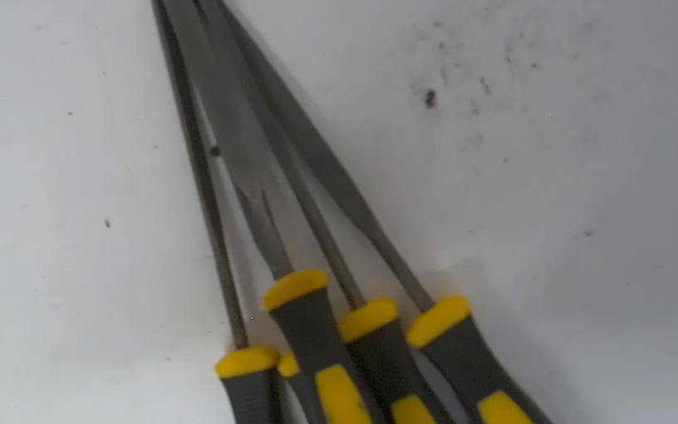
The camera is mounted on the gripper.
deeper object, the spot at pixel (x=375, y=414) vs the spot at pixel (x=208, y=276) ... the spot at pixel (x=208, y=276)
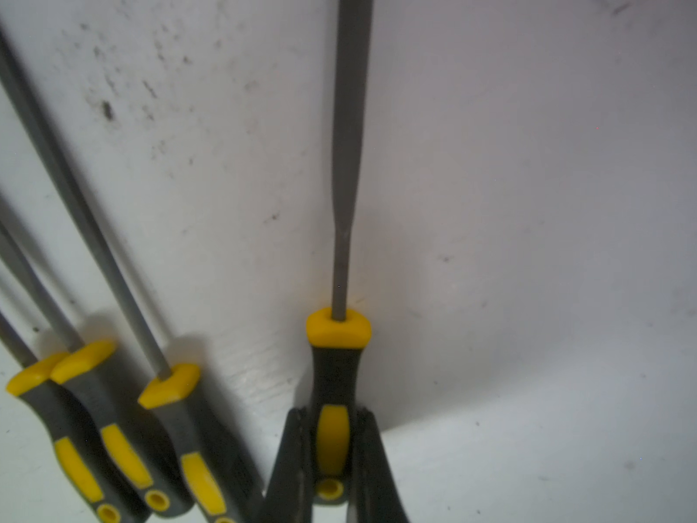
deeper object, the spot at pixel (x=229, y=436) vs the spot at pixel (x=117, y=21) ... the spot at pixel (x=229, y=436)
